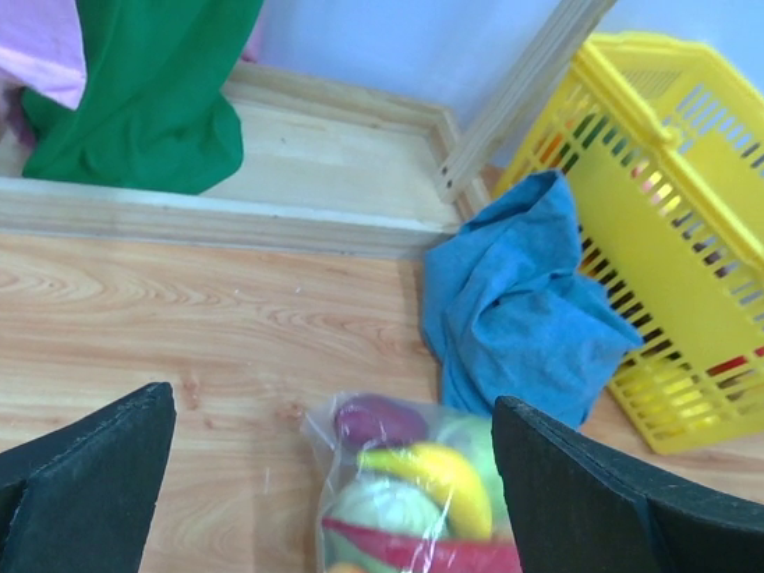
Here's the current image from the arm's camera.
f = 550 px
Measured left/right from the fingertips, the red chili at (451,561) sits 7.5 cm right.
Measured along the approach axis, the fingertips are short of the red chili at (451,561) by 3.2 cm.
Relative to the jaws, the side-to-side position of the yellow banana at (431,464) is 6.7 cm right.
